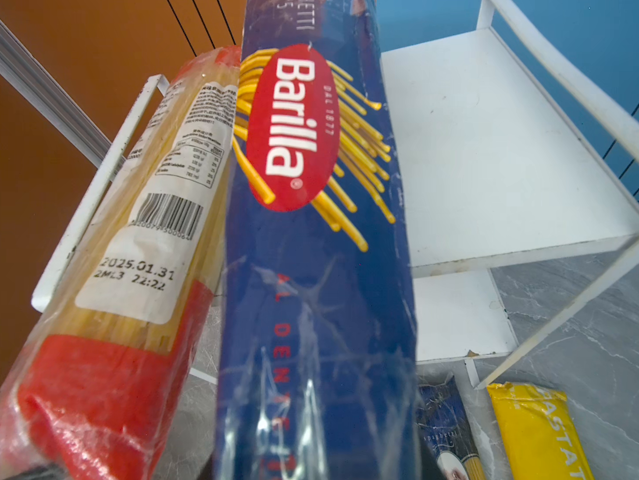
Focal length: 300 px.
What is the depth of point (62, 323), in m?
0.109
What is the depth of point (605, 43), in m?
0.332
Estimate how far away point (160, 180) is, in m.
0.153
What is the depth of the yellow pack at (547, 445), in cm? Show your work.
Actual span ≈ 7.9 cm
Opposite edges: (508, 457), (578, 437)
Apparent span = √((578 - 508)² + (457 - 437)²) = 73 px
Depth = focal length × actual span / apparent span = 300 × 7.9 / 73 = 32.5 cm
